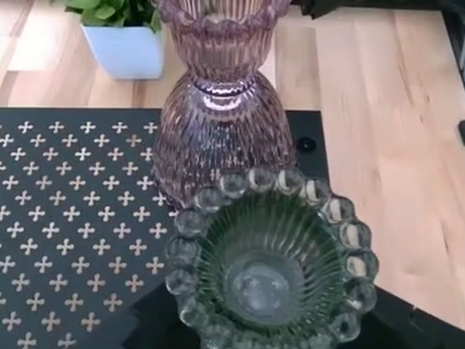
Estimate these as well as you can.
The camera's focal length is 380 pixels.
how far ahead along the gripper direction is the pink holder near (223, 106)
0.038m
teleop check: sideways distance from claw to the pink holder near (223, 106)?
Left by 0.012m
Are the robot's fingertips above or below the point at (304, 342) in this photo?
Above
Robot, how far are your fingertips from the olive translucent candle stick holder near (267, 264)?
0.036m
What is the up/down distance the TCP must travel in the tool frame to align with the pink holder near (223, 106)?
Up by 0.046m
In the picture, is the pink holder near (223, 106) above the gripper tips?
Yes
